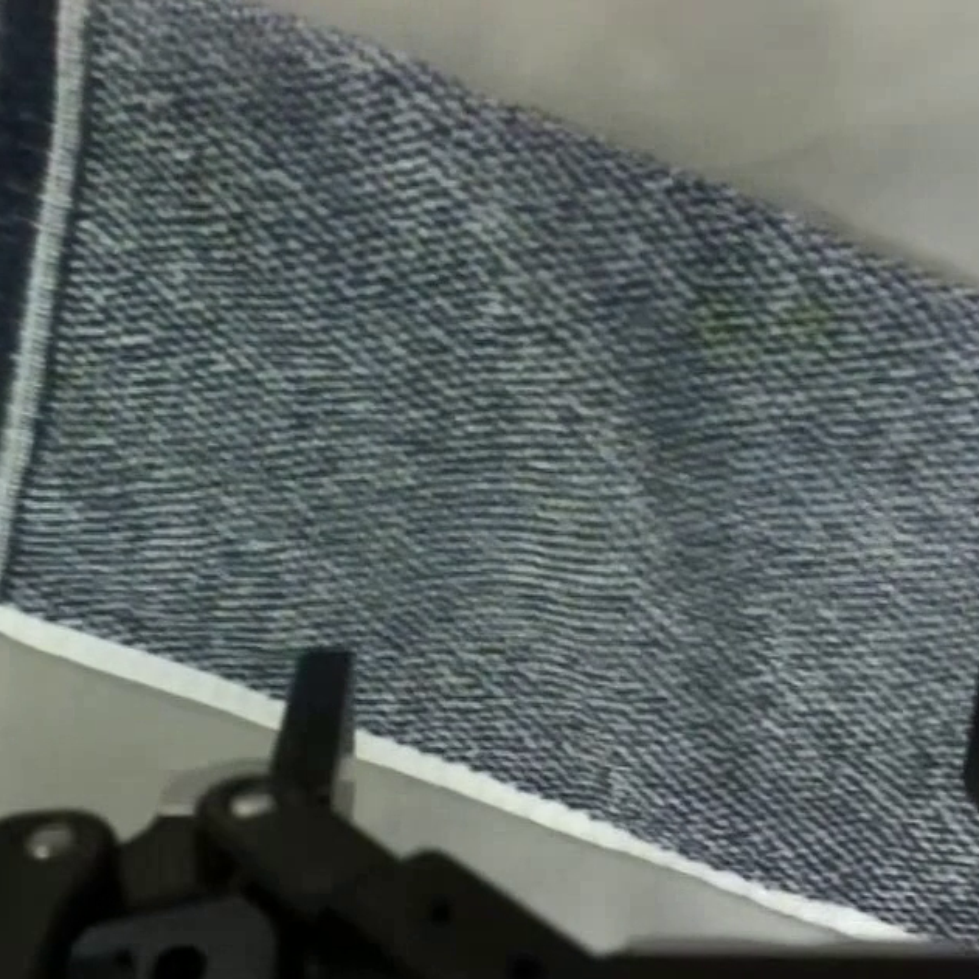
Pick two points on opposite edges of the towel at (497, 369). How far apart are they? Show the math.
Physical span ≈ 15.6 cm
Edges: (367, 732), (582, 136)
Span in the image = √((582 - 367)² + (732 - 136)²) = 634 px
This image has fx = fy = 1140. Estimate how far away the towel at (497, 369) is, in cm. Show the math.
Distance = focal length · physical span / span in the image = 1140 · 15.6 / 634 = 28.1 cm
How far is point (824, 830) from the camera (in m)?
0.300
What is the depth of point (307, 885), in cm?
9.9
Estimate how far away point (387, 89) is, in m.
0.244
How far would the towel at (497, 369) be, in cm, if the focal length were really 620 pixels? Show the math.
Distance = focal length · physical span / span in the image = 620 · 15.6 / 634 = 15.3 cm
